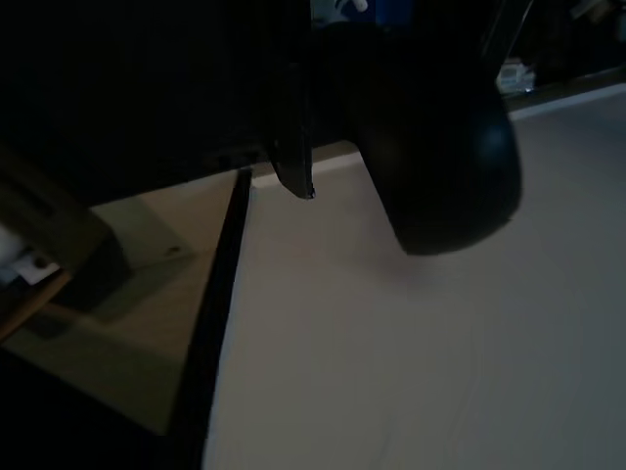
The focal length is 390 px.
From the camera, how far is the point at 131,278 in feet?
2.755

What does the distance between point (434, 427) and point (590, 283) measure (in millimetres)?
185

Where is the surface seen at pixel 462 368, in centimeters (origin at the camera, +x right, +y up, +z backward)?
(10.5, -9.0, -27.5)

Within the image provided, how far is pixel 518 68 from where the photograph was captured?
2.170 feet

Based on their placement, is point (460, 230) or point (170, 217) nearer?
point (460, 230)

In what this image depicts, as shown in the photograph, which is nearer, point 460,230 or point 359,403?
point 460,230

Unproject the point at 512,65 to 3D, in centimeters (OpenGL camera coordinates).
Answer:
(34.0, 30.6, -66.0)

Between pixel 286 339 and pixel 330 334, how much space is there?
0.130 feet

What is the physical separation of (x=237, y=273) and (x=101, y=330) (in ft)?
2.077

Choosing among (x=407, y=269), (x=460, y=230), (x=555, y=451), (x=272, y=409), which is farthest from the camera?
(x=407, y=269)

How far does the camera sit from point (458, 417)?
0.245m

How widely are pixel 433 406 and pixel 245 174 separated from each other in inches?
21.73

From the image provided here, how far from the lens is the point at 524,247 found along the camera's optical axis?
1.209 ft

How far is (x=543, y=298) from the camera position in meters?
0.312

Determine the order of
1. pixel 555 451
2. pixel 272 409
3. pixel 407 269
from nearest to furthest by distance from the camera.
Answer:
1. pixel 555 451
2. pixel 272 409
3. pixel 407 269

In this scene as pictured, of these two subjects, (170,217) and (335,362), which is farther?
(170,217)

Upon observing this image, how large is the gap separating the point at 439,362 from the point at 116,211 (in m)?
0.704

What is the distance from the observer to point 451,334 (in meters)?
0.303

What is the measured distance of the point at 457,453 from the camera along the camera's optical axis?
226 millimetres

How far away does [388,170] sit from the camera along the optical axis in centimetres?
7.3

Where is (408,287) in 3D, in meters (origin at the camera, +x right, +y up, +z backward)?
(0.087, -0.042, -0.360)

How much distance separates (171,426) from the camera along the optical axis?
0.283m

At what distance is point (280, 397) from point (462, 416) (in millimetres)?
128
